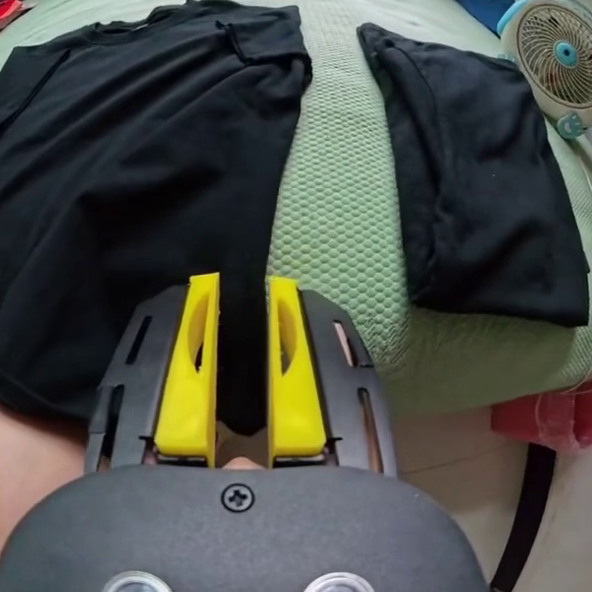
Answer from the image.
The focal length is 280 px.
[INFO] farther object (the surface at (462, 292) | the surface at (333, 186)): The surface at (333, 186)
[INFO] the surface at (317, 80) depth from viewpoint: 224mm
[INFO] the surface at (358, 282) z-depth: 178mm
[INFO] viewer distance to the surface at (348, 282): 177mm
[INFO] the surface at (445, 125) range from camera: 183mm
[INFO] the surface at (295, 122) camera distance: 201mm
